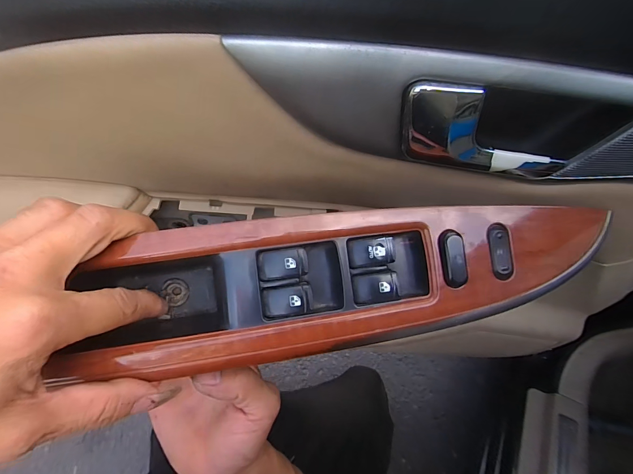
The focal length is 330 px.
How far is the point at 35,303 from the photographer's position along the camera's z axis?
13.3 centimetres

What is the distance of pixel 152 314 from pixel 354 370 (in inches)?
26.77

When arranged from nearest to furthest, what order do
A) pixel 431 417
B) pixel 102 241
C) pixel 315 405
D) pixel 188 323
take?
pixel 102 241, pixel 188 323, pixel 315 405, pixel 431 417

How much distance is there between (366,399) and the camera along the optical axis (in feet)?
2.44

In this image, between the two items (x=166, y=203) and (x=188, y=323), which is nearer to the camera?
(x=188, y=323)

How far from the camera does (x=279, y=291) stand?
202 mm

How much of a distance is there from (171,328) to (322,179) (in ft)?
0.48

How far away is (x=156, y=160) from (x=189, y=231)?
0.266ft

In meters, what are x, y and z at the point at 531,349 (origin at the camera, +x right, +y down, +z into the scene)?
(0.302, 0.158, 0.468)

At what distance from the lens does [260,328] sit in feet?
0.64

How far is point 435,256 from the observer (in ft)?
0.69

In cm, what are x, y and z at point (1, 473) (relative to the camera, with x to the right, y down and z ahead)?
(-70.2, 52.7, 74.2)

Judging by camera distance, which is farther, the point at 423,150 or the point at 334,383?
the point at 334,383

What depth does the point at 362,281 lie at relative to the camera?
20.8cm

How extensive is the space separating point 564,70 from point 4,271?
27.1 centimetres

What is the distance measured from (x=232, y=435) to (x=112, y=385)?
10.0 cm

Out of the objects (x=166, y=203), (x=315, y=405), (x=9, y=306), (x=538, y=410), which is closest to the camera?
(x=9, y=306)

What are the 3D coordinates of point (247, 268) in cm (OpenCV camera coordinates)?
(-4.1, 1.9, 19.8)

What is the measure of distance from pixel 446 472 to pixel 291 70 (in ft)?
3.16

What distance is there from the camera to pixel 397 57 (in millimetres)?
158

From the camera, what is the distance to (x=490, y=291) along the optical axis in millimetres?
211

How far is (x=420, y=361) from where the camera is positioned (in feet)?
3.02

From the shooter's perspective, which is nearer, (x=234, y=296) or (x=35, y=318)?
(x=35, y=318)
